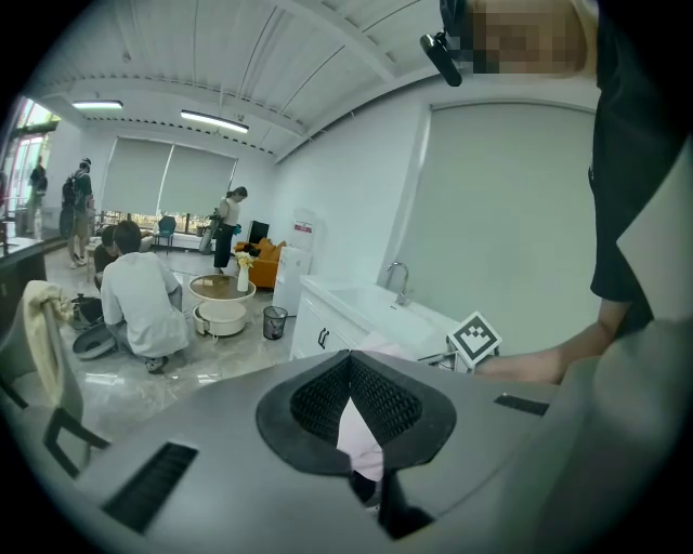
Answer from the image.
* **far object the point at (211, 269) vs the point at (218, 201):** the point at (218, 201)
* **direct distance the point at (211, 269)–the point at (195, 282):** 7.2 ft
* **how much farther the point at (195, 282) is than the point at (212, 365):** 0.7 ft
* **the point at (352, 134) range from camera:** 5.6 ft
* **the point at (355, 163) depth:** 5.3 ft
* **the point at (218, 201) to the point at (213, 231) dist:** 7.6 ft
